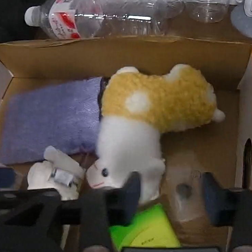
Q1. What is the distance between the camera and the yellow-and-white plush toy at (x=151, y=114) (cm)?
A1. Approx. 20.4 cm

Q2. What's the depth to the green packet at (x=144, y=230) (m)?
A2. Approx. 0.188 m

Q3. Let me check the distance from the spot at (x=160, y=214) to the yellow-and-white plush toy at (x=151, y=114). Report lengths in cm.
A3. Approx. 8.0 cm

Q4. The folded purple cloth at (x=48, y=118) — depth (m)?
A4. Approx. 0.280 m

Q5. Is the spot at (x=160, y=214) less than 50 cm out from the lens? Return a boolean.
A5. True

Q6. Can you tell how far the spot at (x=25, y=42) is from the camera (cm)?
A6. Approx. 27.5 cm

